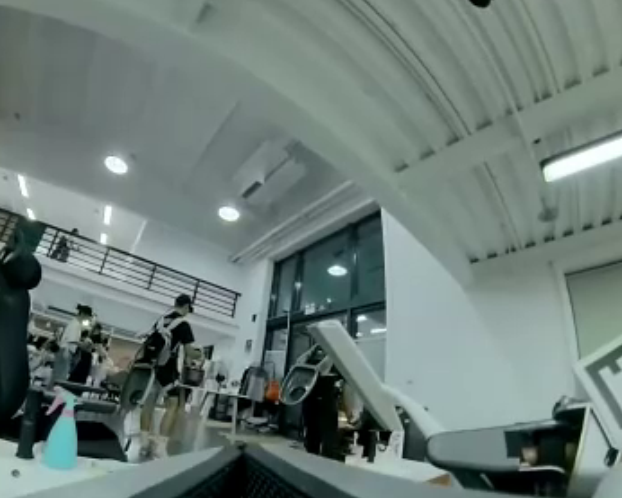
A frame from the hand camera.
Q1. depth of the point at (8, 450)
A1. 0.259 m

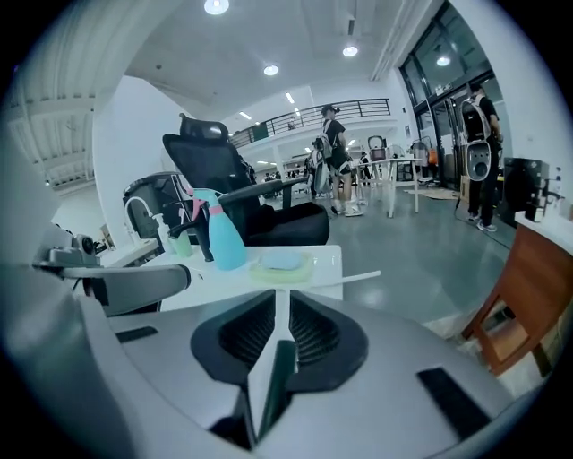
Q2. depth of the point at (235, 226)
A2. 0.373 m

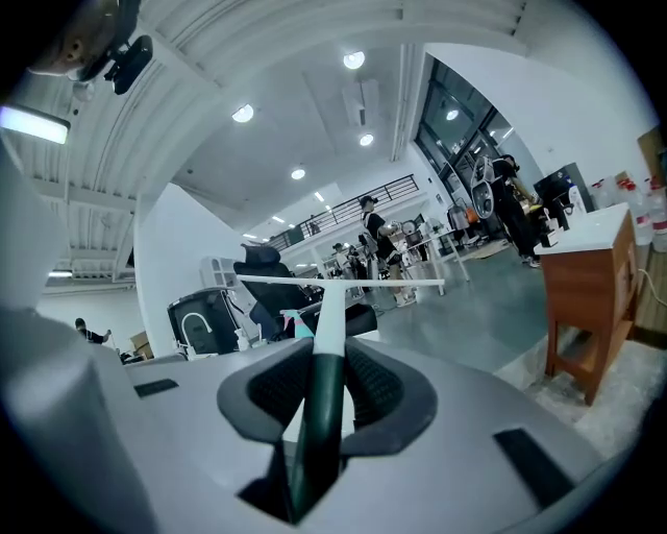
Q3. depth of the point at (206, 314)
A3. 1.195 m

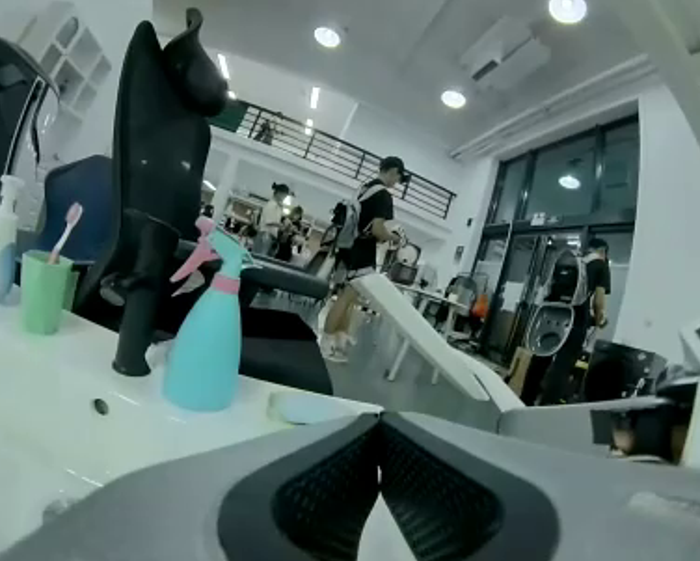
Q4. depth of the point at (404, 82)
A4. 4.871 m

